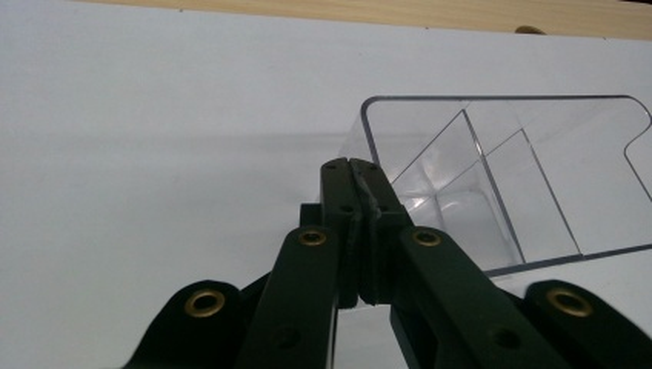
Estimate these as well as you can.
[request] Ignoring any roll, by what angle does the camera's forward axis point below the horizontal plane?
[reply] Around 63 deg.
